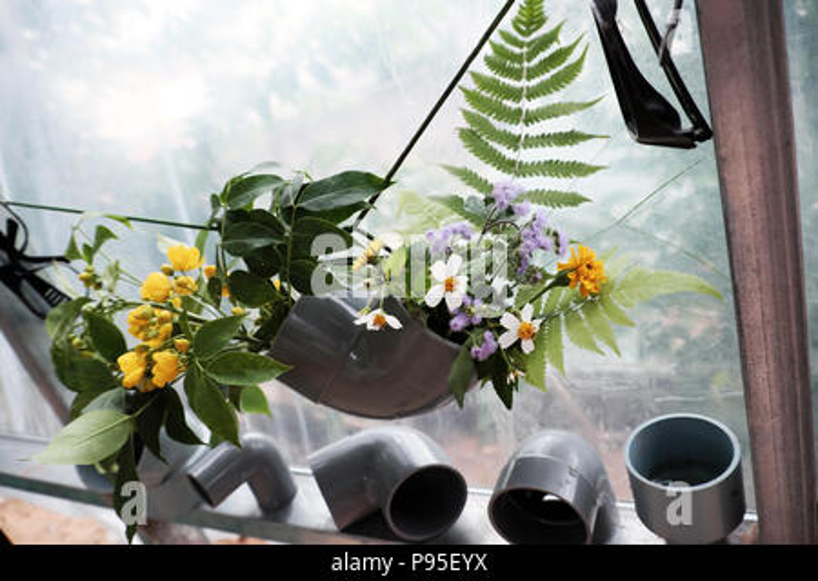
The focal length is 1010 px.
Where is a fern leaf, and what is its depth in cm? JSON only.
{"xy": [555, 169], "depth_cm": 67.7}
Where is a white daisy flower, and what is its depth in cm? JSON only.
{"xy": [448, 284], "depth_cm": 65.4}
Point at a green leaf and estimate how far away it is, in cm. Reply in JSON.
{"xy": [88, 440], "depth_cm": 68.7}
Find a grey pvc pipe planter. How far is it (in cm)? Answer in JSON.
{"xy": [364, 360], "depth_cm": 67.0}
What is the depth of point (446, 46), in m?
0.877
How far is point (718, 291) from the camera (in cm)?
87.8
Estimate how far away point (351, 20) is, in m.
0.909
